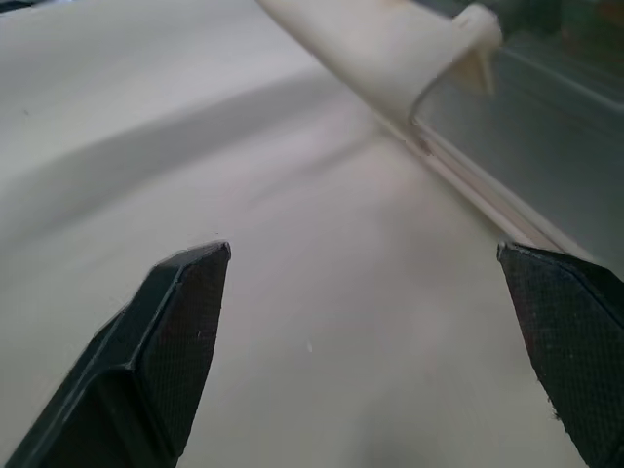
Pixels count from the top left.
Are the camera and the point at [174, 301] separated by more than 10 cm? Answer in JSON. Answer: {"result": false}
What's the straight distance from the point at [557, 409] over to the point at [174, 301]? Report lengths in cm. No need to be exact. Answer in JSON. Answer: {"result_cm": 8}
Is the camera closer to the point at [537, 292] than to the point at [153, 321]? Answer in JSON. Answer: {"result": false}
Looking at this photo, what's the depth of the point at [557, 409]? Report lengths in cm. No need to be exact. Answer in JSON. Answer: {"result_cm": 8}
depth of the point at [581, 368]
Report lengths in cm. No need to be exact. Answer in JSON. Answer: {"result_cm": 7}
Is the point at [157, 444] at less than 15 cm from the camera? Answer in JSON. Answer: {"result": true}
I need to know: is the point at [560, 386] over 4 cm from the camera? Answer in JSON. Answer: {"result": true}
